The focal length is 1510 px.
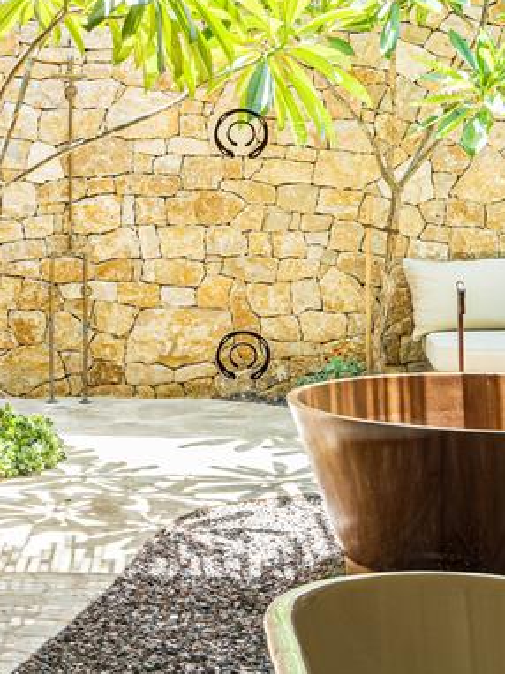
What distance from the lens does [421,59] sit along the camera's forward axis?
4.05 metres

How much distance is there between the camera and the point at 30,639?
13.5 ft

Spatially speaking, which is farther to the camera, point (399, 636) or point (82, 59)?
point (82, 59)

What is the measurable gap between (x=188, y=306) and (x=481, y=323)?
31.0 inches

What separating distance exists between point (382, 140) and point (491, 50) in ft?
1.25

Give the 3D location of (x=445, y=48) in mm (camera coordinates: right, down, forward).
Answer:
(519, -777, 4069)

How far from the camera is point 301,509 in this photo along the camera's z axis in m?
4.11

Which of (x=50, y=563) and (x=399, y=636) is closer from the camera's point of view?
(x=399, y=636)

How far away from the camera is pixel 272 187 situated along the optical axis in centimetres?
403

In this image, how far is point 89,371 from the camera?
4035mm

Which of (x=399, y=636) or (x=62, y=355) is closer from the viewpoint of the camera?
(x=399, y=636)

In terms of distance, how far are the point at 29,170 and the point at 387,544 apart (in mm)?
1373

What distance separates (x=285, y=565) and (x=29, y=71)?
4.90ft

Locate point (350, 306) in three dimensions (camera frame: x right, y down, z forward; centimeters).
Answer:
(26, -8, 407)

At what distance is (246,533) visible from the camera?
4121 millimetres

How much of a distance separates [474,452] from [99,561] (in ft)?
3.42

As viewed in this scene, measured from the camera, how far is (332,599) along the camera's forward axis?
3.12 meters

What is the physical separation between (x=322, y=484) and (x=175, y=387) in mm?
470

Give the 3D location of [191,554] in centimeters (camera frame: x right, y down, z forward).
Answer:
(-17, 59, 411)

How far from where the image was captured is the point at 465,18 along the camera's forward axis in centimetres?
407

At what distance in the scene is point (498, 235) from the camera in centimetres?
406
